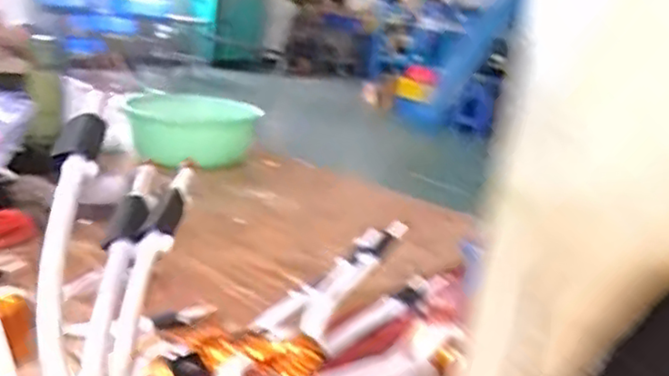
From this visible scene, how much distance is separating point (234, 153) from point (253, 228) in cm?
40.7

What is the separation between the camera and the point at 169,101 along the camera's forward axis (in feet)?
5.084

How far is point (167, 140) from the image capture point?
1.354 meters

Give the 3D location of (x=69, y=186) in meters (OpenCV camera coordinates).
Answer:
(-0.110, -0.001, 0.273)

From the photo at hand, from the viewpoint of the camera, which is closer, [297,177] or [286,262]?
[286,262]

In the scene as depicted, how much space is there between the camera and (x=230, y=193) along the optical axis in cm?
129.6

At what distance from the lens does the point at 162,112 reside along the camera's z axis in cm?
153.8

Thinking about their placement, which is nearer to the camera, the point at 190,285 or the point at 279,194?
the point at 190,285

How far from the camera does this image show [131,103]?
61.56 inches

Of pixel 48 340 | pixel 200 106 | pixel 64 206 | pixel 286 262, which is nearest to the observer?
pixel 48 340

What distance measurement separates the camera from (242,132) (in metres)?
1.392

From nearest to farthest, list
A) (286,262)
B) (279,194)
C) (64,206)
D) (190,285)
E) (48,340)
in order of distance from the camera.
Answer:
(48,340) → (64,206) → (190,285) → (286,262) → (279,194)

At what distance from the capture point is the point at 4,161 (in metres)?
1.149

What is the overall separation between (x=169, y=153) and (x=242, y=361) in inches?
37.78

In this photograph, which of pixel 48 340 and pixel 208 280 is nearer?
pixel 48 340

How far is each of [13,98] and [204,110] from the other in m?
0.507

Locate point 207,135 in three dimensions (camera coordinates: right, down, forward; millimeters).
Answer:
(-263, -108, 1368)

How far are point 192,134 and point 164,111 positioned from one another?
209 millimetres

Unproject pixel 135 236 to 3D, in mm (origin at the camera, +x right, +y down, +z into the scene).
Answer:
(-91, 22, 303)

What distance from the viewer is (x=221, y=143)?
1395 millimetres

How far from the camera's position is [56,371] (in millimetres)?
219

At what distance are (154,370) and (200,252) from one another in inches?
13.22

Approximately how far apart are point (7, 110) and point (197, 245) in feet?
1.406
